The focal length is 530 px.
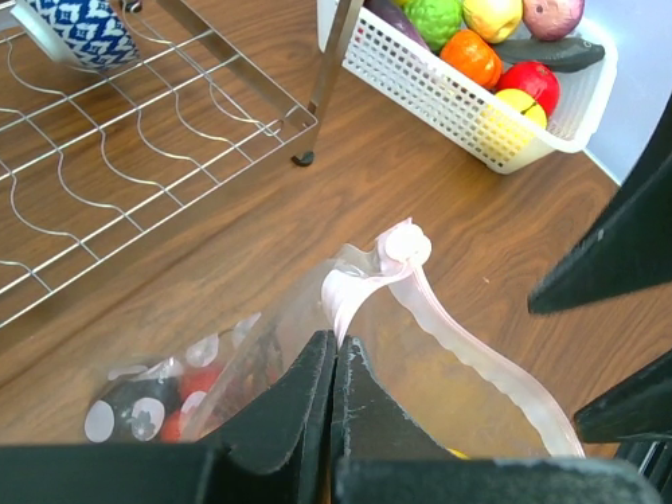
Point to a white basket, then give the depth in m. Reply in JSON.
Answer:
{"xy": [429, 92], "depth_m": 0.572}

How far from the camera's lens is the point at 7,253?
1.384 feet

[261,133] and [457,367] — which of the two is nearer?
[457,367]

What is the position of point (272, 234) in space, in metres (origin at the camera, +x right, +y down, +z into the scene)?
(-0.060, -0.016, 0.499)

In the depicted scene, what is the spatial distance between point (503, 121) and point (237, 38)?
314mm

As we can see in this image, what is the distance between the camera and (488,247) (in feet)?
1.850

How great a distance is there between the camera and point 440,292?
1.706ft

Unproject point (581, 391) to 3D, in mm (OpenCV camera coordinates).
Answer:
(247, 141, 509)

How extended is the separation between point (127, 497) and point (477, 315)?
1.683ft

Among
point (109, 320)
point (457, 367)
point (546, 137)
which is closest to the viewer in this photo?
point (457, 367)

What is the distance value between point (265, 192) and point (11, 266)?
22.0 centimetres

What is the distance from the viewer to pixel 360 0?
0.390m

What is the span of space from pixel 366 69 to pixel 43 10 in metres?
0.323

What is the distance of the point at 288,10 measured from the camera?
65.3 cm

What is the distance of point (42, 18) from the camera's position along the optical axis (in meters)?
0.419

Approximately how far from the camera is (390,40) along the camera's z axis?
541 millimetres

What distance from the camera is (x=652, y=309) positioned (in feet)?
1.932

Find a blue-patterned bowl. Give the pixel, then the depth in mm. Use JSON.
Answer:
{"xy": [63, 0], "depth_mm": 408}

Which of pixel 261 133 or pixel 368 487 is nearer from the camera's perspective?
pixel 368 487
